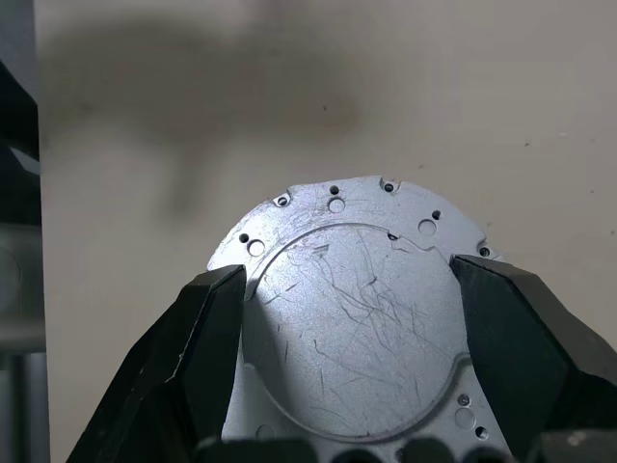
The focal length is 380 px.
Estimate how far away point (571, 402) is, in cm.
6.1
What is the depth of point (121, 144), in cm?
14.5
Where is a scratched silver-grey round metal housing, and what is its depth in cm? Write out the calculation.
Position in the image: (354, 352)
Opposite edges: (344, 179), (372, 444)
Span in the image = √((372 - 344)² + (444 - 179)²) = 266 px
Physical span ≈ 6.8 cm
Distance = focal length · physical span / span in the image = 380 · 6.8 / 266 = 9.7 cm
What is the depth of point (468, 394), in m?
0.087
